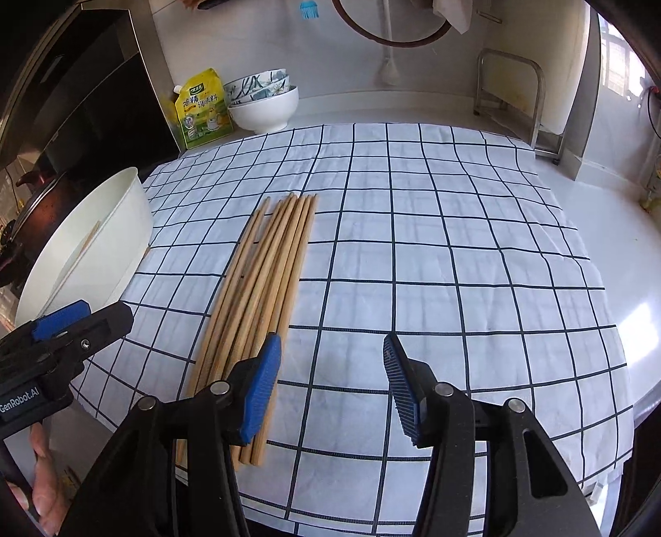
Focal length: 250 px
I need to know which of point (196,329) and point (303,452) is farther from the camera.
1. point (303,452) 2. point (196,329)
2. point (196,329)
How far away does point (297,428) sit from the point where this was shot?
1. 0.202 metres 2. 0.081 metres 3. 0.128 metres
3. 0.128 metres
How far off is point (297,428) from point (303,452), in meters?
0.016 metres
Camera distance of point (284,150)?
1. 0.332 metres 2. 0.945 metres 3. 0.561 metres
1. 0.332 metres
